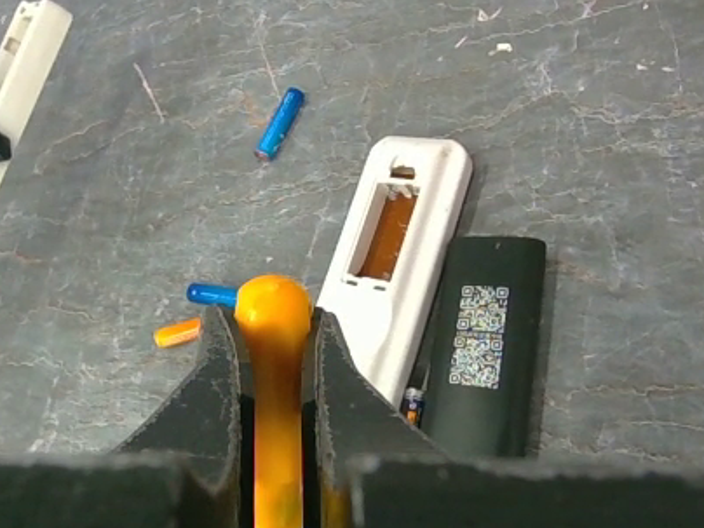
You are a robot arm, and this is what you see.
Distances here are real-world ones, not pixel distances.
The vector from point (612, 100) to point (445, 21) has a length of 0.101 m.
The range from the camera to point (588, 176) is 0.294 m.
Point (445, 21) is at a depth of 0.357 m.
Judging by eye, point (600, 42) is 0.316 m from the camera.
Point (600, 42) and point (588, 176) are 0.069 m apart.
